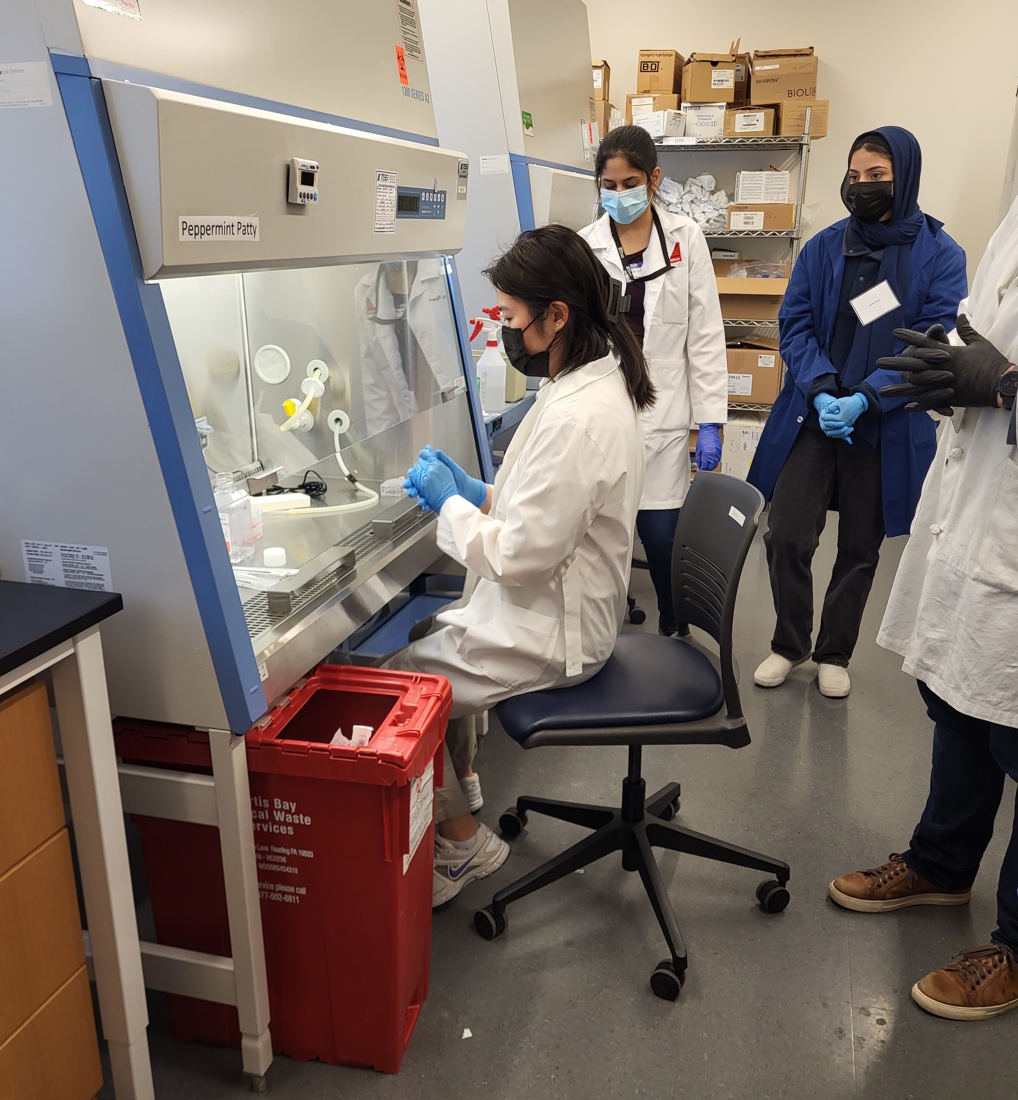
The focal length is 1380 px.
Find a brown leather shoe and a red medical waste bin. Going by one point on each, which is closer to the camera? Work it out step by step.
Brown leather shoe: at (890, 889), depth ≈ 273.9 cm
Red medical waste bin: at (316, 862), depth ≈ 225.8 cm
Compare the depths: 225.8 < 273.9
Closer: red medical waste bin
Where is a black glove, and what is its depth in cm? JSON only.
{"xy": [945, 370], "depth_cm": 242.1}
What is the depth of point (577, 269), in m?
2.47
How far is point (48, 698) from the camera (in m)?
2.04
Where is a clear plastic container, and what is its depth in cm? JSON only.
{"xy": [238, 519], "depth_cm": 254.4}
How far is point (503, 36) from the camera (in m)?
3.66
